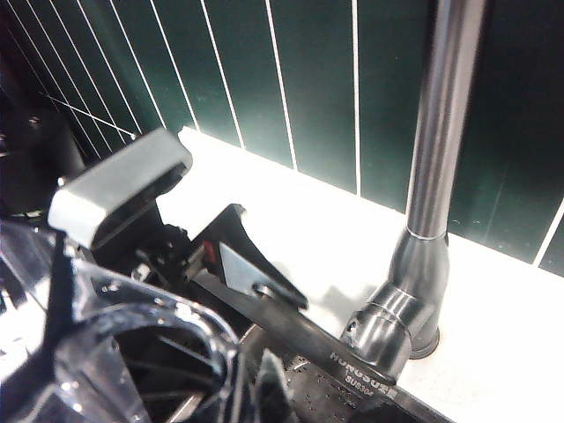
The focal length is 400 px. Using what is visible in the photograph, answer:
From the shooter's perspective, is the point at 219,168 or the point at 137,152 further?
the point at 219,168

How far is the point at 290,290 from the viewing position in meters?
0.245

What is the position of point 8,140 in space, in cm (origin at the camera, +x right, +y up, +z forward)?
(-15.8, 3.9, 22.7)

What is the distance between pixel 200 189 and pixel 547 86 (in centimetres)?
39.2

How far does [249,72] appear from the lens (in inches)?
14.82

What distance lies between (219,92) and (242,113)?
34 mm

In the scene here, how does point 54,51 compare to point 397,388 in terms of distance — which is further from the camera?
point 54,51

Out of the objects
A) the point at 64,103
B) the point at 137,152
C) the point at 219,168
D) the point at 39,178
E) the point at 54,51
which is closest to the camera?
the point at 137,152

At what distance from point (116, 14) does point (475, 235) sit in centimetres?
44.5

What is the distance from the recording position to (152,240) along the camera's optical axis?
0.847 feet

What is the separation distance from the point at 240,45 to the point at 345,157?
138 millimetres

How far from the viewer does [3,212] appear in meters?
0.240

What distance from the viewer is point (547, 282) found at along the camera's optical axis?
11.85 inches

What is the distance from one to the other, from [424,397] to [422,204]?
17.6cm

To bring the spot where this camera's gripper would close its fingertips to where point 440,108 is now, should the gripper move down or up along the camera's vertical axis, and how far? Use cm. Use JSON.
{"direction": "up", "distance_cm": 8.1}

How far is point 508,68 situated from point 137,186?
0.213m

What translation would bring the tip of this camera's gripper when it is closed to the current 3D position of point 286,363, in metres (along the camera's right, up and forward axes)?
(0.009, -0.093, 0.247)

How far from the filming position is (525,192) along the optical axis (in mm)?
273

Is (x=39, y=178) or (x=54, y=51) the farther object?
(x=54, y=51)

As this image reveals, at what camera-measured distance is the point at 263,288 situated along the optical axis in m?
0.258

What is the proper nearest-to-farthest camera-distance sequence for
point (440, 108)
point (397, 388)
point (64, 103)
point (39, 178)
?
point (440, 108) → point (39, 178) → point (397, 388) → point (64, 103)

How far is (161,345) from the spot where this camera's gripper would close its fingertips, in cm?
13.0

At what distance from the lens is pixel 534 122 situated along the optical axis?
0.240m

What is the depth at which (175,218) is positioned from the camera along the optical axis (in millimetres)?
485

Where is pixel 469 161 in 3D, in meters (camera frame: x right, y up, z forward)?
(0.129, 0.034, 0.286)

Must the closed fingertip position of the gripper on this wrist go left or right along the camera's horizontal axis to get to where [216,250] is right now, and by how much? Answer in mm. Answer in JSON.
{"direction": "left", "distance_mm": 39}

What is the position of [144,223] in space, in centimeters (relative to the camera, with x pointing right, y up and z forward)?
(-8.9, -0.8, 25.2)
